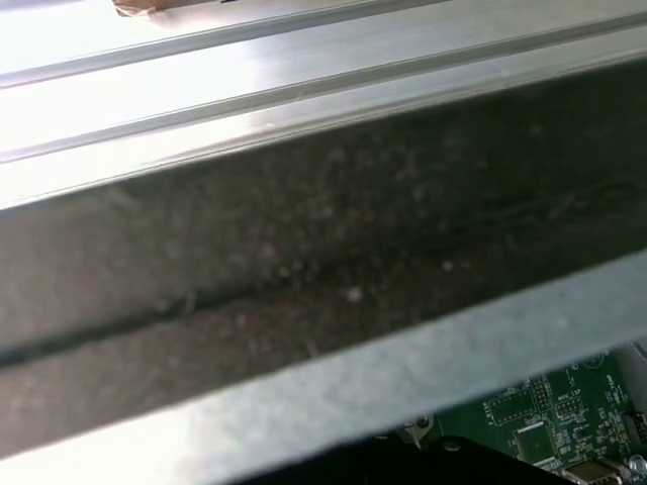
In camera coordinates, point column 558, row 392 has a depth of 17.7 centimetres.
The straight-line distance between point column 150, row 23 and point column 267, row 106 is 7.4 centimetres.
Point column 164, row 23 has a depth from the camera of 20.5 centimetres.
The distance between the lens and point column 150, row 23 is 20.4 centimetres.
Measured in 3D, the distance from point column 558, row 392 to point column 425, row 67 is 17.5 centimetres.
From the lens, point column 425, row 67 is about 21.6 centimetres away.
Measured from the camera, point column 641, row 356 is 16.5 centimetres away.
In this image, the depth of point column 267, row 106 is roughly 20.5 centimetres.
